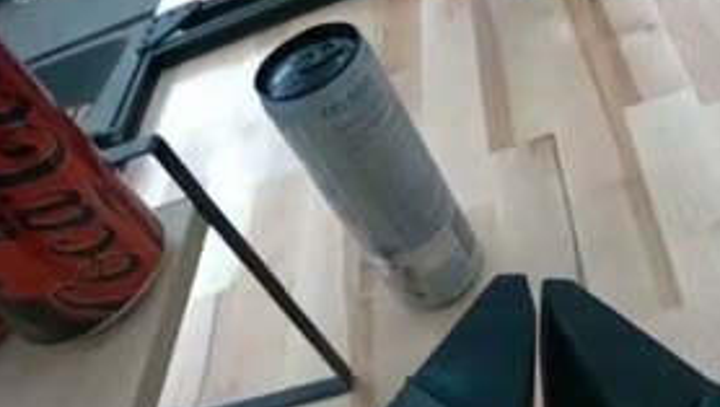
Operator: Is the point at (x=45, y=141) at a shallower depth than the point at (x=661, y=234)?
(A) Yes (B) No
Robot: A
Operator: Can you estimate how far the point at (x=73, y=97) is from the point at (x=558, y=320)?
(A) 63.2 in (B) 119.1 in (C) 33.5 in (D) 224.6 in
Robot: B
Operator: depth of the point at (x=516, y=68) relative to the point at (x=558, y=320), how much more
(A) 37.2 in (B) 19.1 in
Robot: B
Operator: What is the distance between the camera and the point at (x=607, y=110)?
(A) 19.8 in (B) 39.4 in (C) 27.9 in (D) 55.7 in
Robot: A
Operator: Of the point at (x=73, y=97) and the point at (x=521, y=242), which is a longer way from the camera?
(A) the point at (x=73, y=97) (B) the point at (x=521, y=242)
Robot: A
